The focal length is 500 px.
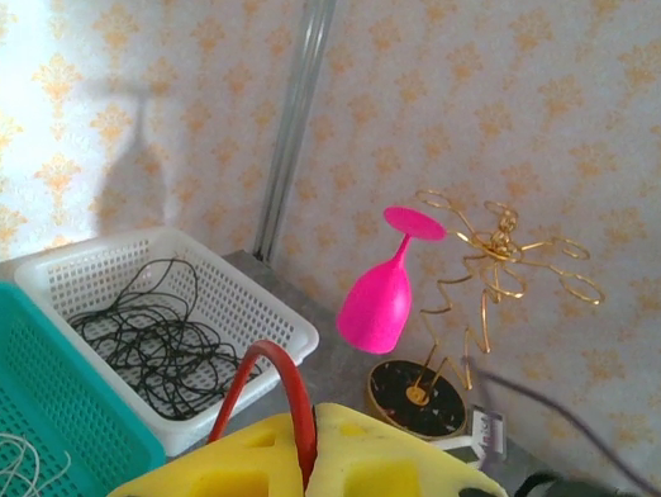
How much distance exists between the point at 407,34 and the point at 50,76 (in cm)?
50.1

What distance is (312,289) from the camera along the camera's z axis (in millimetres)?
1019

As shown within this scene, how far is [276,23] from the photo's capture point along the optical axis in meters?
0.79

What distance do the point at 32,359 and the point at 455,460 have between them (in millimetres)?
630

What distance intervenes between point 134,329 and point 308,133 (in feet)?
1.50

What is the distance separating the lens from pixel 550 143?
2.228 ft

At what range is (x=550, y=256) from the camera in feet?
2.34

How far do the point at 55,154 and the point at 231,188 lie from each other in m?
0.33

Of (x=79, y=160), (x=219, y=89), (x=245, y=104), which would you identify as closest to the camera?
(x=79, y=160)

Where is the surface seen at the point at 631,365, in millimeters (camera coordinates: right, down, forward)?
(404, 158, 682)

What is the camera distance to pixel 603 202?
65.7 cm

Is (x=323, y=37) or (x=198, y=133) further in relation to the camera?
(x=323, y=37)

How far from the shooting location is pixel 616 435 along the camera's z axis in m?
0.71

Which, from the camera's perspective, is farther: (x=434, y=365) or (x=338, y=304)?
(x=338, y=304)

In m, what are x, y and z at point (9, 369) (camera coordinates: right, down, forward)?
(-0.401, 0.151, 0.599)

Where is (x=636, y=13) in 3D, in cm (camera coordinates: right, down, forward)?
(35.3, -27.2, 58.7)

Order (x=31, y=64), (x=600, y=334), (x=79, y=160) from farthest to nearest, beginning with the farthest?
1. (x=600, y=334)
2. (x=79, y=160)
3. (x=31, y=64)

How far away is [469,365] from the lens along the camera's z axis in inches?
32.74

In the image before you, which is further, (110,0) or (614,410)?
(614,410)

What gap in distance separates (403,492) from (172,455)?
56.9 cm

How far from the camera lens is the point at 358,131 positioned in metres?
0.85

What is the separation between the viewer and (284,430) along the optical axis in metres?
0.08

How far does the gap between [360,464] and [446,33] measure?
75.5cm
